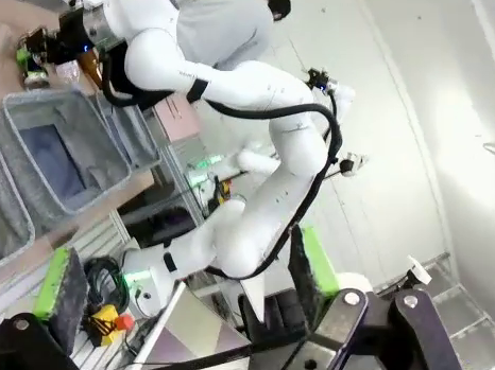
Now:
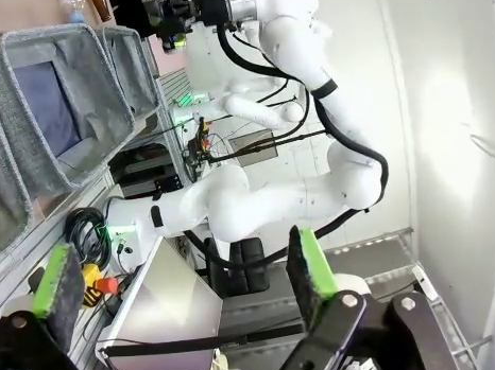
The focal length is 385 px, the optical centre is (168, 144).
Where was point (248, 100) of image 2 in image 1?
[260, 155]
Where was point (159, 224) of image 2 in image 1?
[173, 268]
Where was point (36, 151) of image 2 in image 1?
[37, 185]
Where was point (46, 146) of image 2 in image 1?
[44, 180]
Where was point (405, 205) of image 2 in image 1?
[437, 231]
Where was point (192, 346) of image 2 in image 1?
[201, 364]
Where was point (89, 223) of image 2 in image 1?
[105, 270]
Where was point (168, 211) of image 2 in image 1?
[179, 255]
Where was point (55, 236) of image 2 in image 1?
hidden
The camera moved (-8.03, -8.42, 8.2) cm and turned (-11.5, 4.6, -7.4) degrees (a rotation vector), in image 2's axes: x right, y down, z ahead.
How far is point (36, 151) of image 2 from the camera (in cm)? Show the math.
Match in image 1: (37, 185)
Lens distortion: too large to triangulate
Depth ≈ 45.3 cm
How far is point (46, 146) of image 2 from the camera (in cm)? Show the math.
Match in image 1: (44, 180)
Lens distortion: too large to triangulate
Depth ≈ 45.1 cm
